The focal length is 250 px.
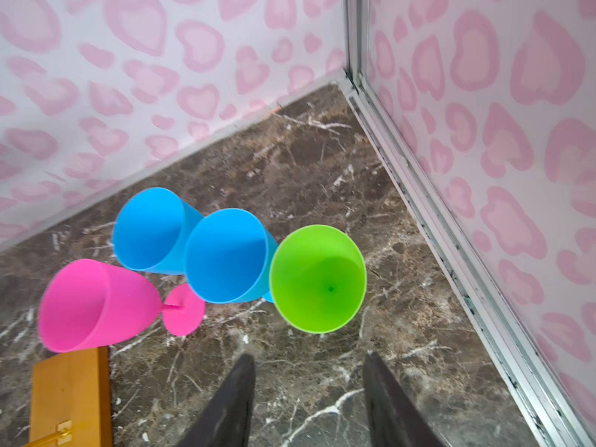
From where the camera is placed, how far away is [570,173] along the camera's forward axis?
0.678ft

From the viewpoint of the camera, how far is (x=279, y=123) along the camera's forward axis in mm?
473

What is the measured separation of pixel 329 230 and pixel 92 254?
0.492 metres

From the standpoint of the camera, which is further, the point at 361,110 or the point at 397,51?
the point at 361,110

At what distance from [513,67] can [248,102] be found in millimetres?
413

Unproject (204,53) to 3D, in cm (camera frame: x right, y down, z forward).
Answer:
(-14.5, -24.9, 39.7)

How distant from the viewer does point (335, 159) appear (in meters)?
0.423

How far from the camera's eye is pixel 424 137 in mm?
397

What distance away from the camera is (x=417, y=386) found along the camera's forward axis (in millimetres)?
304

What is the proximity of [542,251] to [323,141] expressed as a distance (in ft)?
1.074

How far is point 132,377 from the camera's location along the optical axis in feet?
1.294

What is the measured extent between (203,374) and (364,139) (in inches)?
16.80

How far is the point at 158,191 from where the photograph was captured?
27.7cm

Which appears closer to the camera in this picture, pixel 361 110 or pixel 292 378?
pixel 292 378

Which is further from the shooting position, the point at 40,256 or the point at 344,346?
the point at 40,256

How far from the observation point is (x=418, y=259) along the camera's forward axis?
34.7 cm

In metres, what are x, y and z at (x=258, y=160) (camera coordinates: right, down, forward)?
(-0.071, -0.107, 0.459)

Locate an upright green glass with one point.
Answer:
(317, 278)
